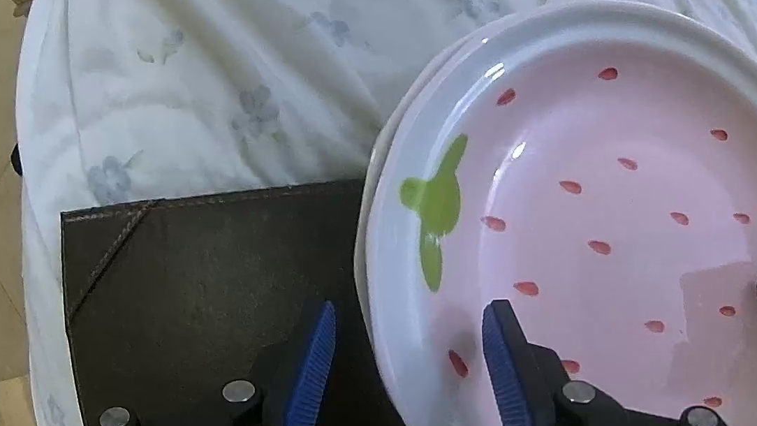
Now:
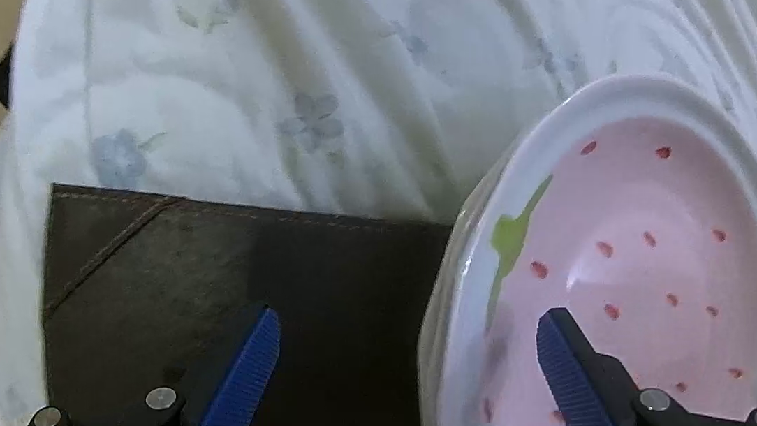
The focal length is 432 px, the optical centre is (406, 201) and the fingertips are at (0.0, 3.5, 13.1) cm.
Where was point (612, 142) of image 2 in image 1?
[534, 81]
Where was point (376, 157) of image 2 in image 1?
[314, 129]
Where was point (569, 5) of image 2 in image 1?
out of view
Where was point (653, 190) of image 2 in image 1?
[612, 112]
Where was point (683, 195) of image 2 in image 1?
[655, 107]
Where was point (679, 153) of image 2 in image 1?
[632, 70]
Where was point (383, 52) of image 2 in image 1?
[304, 40]
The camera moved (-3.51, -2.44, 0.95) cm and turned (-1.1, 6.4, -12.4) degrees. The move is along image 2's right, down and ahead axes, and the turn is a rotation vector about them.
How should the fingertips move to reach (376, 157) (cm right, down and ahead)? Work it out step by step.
Match in image 1: (314, 129)
Lens distortion: small
Without the rotation = (314, 129) rotated by (1.1, -6.4, 12.4) degrees = (281, 94)
Parallax in x = 281 - 376 = -95 px
Pixels from centre = 281 - 406 = -125 px
Depth = (focal length * move right - pixels from centre * move ahead) / parallax = (432 * (-3.51) - (-125) * 0.95) / (-95) = (-1516.32 - (-118.75)) / (-95) = -1397.57 / (-95) = 14.7 cm
Right of the camera = (x - centre x) * depth / focal length = (376 - 406) * 14.7 / 432 = -1.0 cm
Down from the camera = (y - centre y) * depth / focal length = (157 - 201) * 14.7 / 432 = -1.5 cm
Offset = (right, down, depth) - fingertips = (-1.0, -1.5, 14.7) - (0.0, 3.5, 13.1) = (-1.0, -5.0, 1.6) cm
Would the fingertips close on that exact spot? no
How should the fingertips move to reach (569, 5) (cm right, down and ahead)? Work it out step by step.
Match in image 1: out of view, so can't triangulate
Estimated depth ≈ 18.6 cm
Right of the camera ≈ 8.0 cm
Down from the camera ≈ -9.6 cm
Offset = (right, down, depth) - fingertips = (8.0, -9.6, 18.6) - (0.0, 3.5, 13.1) = (8.0, -13.1, 5.5) cm
Would the fingertips close on that exact spot? no
